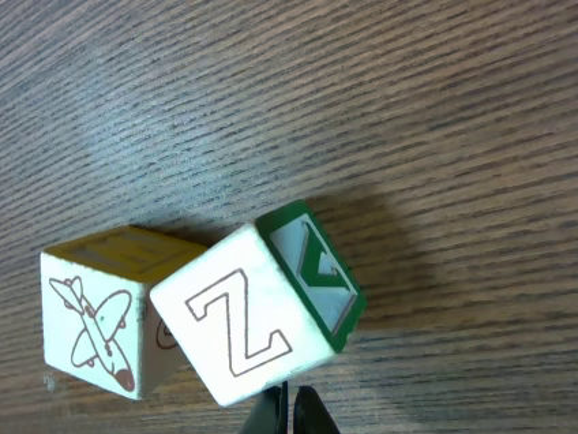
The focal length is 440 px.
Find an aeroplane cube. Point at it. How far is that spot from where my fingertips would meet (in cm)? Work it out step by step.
Where the fingertips would meet: pixel (289, 406), depth ≈ 9.5 cm
Aeroplane cube: pixel (108, 340), depth ≈ 10.0 cm
Forward = object depth - fingertip depth = 10.0 - 9.5 = 0.5 cm
Right of the fingertips ≈ -4.1 cm
Down from the fingertips ≈ -1.3 cm
Total distance = √(forward² + right² + down²) = √(0.5² + (-4.1)² + (-1.3)²) = 4.3 cm
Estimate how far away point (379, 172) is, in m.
0.099
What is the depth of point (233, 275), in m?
0.084
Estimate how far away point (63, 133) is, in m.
0.128
